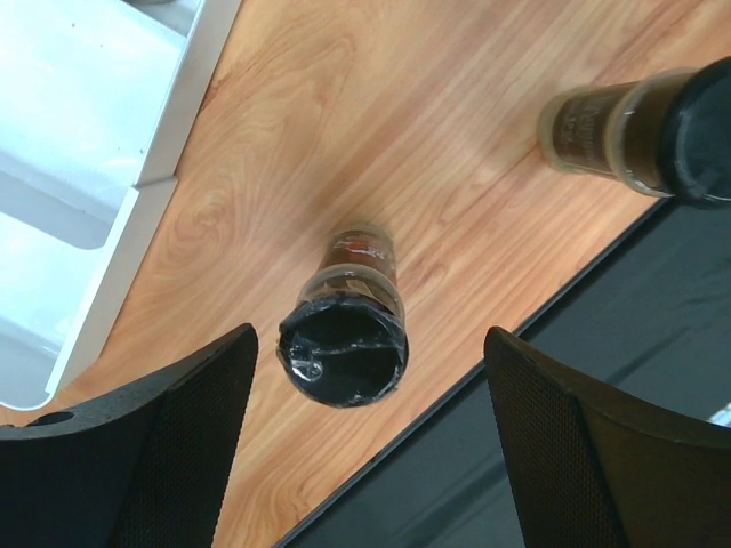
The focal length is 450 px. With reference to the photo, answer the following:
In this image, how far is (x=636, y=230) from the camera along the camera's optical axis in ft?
0.760

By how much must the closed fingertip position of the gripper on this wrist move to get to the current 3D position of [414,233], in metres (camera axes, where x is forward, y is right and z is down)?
(0.085, 0.022, -0.043)

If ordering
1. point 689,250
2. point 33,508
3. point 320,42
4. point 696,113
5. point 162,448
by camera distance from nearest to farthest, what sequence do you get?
point 33,508
point 162,448
point 696,113
point 320,42
point 689,250

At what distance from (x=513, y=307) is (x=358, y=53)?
0.503 ft

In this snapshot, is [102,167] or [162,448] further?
[102,167]

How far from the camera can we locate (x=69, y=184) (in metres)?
0.223

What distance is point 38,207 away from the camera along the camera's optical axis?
20.8cm

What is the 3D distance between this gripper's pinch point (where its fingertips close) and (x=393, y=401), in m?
0.129

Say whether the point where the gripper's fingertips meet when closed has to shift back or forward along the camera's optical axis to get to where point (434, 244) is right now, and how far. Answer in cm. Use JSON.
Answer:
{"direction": "forward", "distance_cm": 8.7}

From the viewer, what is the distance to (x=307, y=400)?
0.874 ft

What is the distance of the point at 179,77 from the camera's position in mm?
177

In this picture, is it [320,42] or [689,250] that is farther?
[689,250]

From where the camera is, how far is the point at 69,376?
0.732 feet

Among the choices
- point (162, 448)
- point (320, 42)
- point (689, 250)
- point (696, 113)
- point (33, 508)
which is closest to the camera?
point (33, 508)

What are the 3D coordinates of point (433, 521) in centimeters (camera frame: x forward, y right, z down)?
(29.1, 4.0, 16.0)

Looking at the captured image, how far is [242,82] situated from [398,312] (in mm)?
142

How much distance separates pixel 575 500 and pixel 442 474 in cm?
21.3

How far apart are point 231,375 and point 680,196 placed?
0.137m

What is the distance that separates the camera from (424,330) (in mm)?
251

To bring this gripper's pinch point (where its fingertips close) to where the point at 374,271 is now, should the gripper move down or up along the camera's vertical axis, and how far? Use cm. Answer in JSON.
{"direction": "up", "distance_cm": 2.3}

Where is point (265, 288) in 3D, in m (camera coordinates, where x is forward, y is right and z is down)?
(0.244, -0.059, 0.006)

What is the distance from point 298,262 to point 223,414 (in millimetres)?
131

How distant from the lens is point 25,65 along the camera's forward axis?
0.674ft

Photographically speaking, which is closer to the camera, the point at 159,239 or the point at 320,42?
the point at 320,42

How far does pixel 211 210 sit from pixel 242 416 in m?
0.132

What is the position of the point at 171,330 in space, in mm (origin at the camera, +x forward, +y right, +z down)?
(253, -115, 30)

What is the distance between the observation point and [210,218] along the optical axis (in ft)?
0.762
